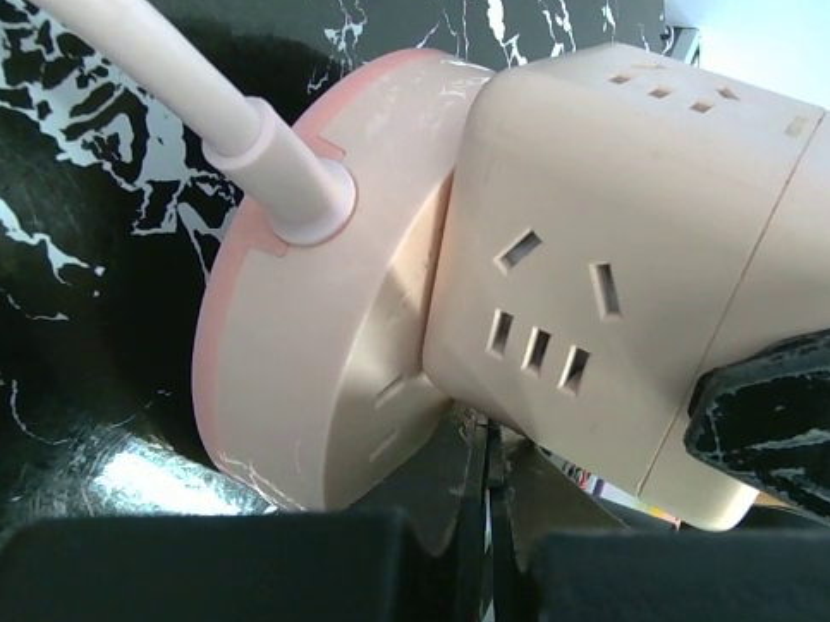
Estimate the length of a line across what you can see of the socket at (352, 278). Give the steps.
Actual span ≈ 3.3 cm
Edge pixels: (217, 261), (430, 289)
Span in pixels = √((430 − 217)² + (289 − 261)²) = 215 px
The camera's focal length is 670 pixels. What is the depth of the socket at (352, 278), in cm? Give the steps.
Depth = focal length × actual span ÷ span in pixels = 670 × 3.3 ÷ 215 = 10.3 cm
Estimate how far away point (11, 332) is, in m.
0.092
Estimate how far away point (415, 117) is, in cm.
10.4
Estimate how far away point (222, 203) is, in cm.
12.0
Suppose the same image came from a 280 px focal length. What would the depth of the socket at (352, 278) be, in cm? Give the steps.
Depth = focal length × actual span ÷ span in pixels = 280 × 3.3 ÷ 215 = 4.3 cm
